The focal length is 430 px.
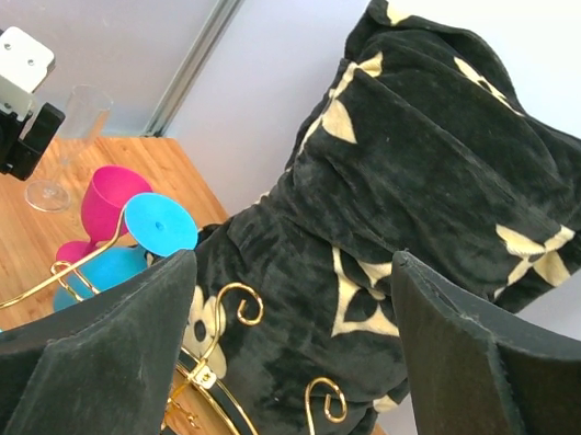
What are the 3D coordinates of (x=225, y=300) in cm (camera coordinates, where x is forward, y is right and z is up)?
(55.5, -8.3, -10.6)

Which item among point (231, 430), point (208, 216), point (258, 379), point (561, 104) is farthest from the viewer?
point (208, 216)

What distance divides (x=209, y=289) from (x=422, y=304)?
494mm

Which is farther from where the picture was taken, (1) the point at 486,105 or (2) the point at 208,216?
(2) the point at 208,216

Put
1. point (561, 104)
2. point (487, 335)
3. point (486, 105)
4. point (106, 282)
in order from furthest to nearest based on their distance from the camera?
point (561, 104), point (486, 105), point (106, 282), point (487, 335)

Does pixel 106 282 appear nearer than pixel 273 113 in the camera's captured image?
Yes

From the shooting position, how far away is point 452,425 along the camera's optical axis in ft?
0.28

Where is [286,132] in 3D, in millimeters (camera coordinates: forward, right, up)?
(844, -7, 170)

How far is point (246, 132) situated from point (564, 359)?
88.6 centimetres

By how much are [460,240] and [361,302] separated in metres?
0.13

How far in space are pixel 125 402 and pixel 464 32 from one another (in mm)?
597

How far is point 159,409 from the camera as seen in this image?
11.8cm

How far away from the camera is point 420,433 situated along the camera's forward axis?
0.373ft

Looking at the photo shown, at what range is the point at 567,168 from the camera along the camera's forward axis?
1.477 feet

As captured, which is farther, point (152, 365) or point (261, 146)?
point (261, 146)

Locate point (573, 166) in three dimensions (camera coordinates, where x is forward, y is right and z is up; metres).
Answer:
(0.450, 0.312, 0.057)

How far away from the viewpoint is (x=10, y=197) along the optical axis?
0.67 meters

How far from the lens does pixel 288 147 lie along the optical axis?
0.84 m

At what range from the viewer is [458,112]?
462 mm

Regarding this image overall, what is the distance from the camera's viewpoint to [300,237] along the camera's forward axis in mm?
509

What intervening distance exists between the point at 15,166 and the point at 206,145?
0.53 meters

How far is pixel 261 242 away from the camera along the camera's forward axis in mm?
544

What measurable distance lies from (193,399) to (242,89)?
0.59 metres
